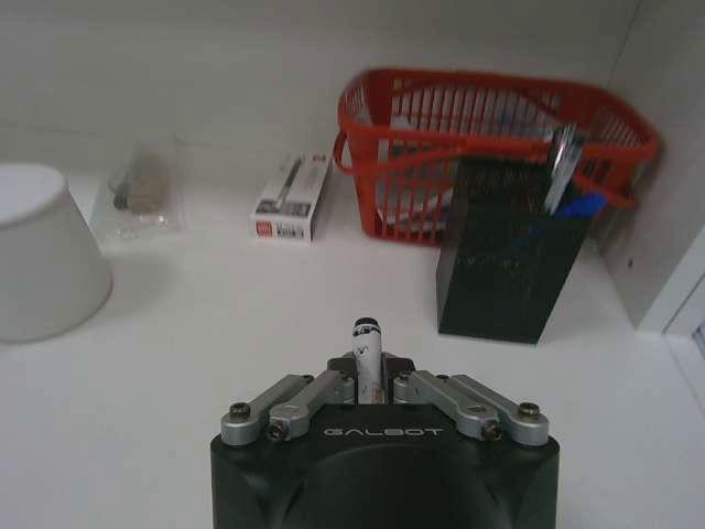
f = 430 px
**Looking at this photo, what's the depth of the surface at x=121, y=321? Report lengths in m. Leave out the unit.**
0.320

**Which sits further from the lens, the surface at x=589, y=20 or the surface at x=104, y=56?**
surface at x=104, y=56

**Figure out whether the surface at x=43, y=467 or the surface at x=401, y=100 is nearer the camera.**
surface at x=43, y=467

